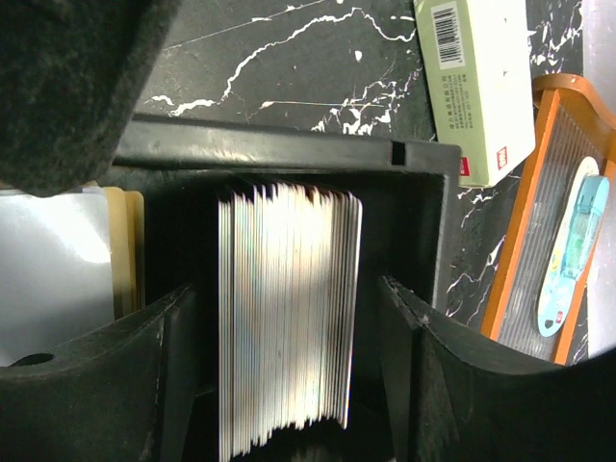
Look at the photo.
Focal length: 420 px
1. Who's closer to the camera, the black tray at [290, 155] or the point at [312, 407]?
The black tray at [290, 155].
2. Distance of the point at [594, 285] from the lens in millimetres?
503 mm.
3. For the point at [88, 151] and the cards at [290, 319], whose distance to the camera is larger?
The cards at [290, 319].
